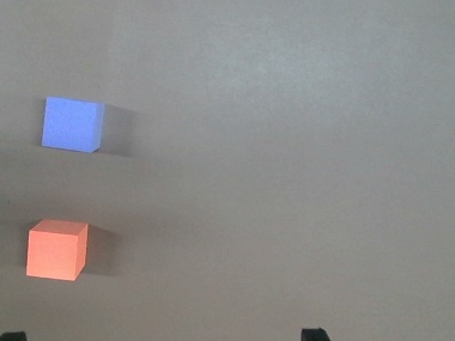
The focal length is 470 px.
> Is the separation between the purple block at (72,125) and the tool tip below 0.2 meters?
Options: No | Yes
No
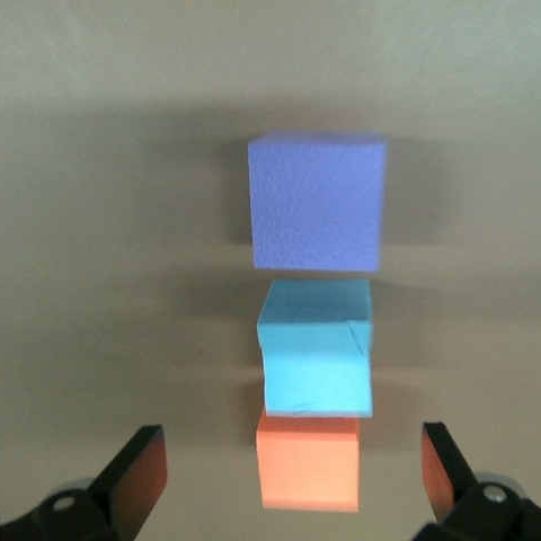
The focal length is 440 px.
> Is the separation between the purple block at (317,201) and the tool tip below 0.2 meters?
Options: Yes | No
Yes
